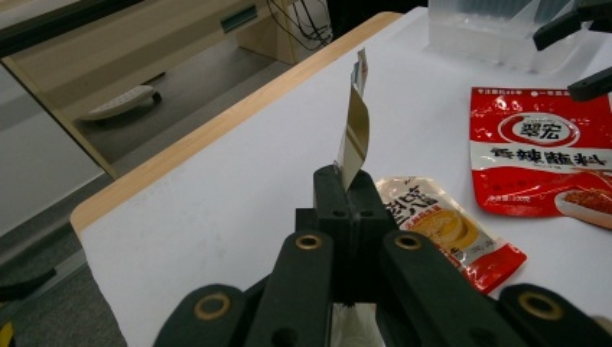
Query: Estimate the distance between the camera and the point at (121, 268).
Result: about 363 mm
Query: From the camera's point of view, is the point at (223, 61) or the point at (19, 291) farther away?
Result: the point at (223, 61)
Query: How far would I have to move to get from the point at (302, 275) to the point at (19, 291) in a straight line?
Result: about 1423 mm
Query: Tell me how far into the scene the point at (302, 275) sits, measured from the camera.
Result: about 61 mm
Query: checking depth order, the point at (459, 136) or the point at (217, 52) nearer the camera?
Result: the point at (459, 136)
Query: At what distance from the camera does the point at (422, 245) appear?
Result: about 72 mm
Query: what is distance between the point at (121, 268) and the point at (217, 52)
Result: about 2045 mm
